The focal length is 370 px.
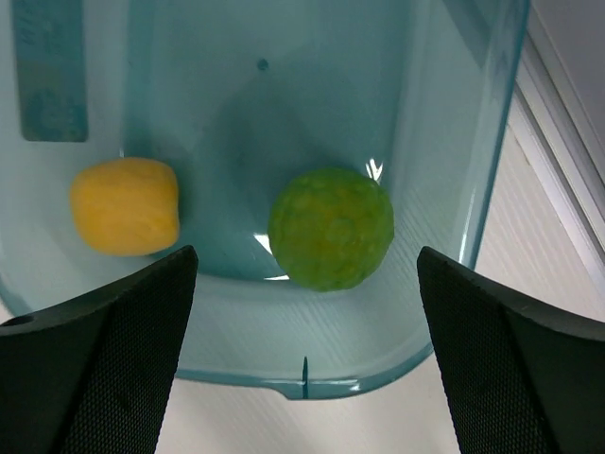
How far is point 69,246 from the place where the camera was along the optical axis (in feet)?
0.879

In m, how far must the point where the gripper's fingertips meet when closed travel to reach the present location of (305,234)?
0.052

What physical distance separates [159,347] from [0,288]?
0.242 metres

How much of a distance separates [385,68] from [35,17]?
0.230m

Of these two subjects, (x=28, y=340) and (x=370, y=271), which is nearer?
(x=28, y=340)

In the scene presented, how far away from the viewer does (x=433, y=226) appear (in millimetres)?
258

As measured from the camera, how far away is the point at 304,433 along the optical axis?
0.287 metres

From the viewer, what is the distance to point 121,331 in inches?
3.67

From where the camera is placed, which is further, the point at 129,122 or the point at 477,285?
the point at 129,122

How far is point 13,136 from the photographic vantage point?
0.256 meters

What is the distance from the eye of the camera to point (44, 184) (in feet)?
0.856

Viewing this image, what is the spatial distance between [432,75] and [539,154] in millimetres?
91

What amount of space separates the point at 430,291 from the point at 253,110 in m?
0.170

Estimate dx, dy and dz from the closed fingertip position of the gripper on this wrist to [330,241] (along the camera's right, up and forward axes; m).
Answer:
(0.014, 0.010, 0.046)

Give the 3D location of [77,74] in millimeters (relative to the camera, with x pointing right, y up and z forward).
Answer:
(-154, 104, 245)

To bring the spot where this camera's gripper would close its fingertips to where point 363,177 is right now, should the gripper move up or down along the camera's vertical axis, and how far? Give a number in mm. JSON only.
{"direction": "up", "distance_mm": 46}

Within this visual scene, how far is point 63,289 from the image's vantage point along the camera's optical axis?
0.273 metres

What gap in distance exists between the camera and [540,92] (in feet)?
0.789

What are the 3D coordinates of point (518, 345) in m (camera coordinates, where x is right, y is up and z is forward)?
(0.046, -0.025, 0.080)

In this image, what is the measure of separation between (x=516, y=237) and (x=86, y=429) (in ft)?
0.877

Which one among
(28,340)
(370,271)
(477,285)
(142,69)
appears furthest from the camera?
(142,69)

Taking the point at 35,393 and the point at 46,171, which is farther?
the point at 46,171

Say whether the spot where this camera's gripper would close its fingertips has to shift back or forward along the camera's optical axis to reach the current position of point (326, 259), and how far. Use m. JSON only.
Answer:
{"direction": "forward", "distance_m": 0.051}

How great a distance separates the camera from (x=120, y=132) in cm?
25.0

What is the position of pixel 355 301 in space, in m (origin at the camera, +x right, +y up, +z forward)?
(0.036, -0.052, 0.270)

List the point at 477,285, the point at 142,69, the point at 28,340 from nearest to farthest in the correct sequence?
the point at 28,340 → the point at 477,285 → the point at 142,69

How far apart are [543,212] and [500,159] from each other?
0.049m
